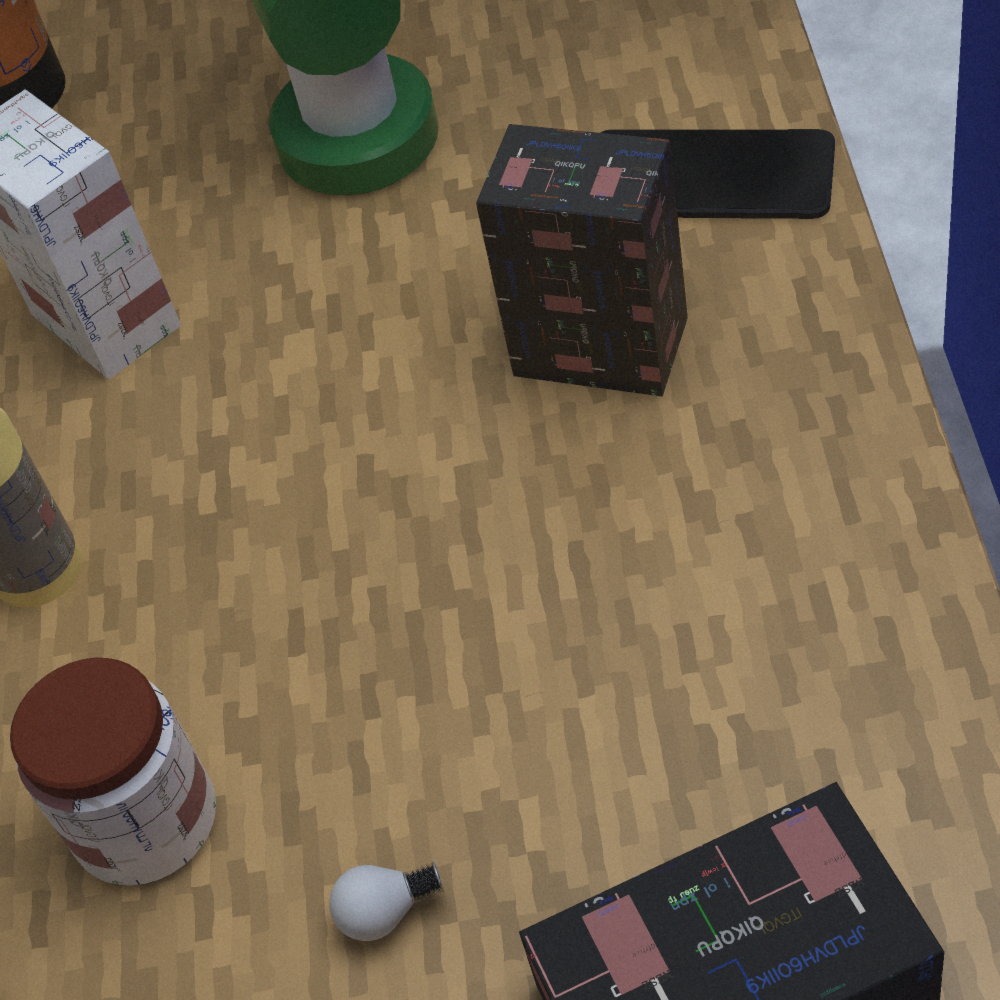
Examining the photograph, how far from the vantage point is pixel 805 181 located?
124.1cm

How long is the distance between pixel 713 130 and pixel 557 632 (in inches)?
15.79

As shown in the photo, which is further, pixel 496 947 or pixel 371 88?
pixel 371 88

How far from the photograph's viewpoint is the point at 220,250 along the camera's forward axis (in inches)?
50.96

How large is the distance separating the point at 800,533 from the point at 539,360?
19.7 cm

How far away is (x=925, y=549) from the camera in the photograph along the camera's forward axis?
1068 mm

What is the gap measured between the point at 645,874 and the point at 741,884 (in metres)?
0.045

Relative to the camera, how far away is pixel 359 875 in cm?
95.7

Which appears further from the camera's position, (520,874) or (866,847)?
(520,874)

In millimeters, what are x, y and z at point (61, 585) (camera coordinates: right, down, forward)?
(-259, 51, 1132)

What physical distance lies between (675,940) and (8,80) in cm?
82.4

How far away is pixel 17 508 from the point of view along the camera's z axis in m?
1.072

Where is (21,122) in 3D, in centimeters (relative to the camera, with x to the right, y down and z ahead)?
(-29.0, -22.9, 116.1)

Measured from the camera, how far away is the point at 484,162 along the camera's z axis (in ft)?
4.292

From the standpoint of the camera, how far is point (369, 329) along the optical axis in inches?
48.44

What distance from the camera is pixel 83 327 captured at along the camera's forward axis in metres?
1.197

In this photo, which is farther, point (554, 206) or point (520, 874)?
point (554, 206)
